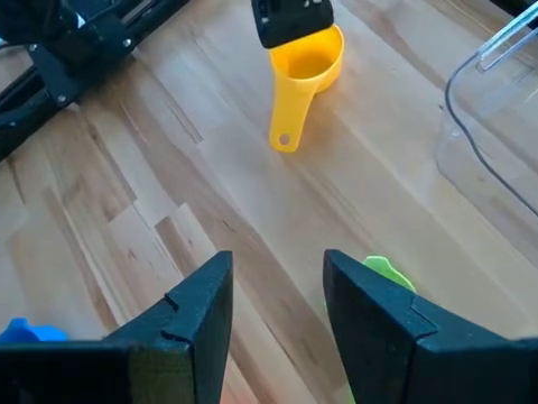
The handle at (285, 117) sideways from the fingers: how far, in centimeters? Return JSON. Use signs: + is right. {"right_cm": 2.3}
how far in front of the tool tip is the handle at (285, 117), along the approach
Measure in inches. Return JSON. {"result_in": 10.0}
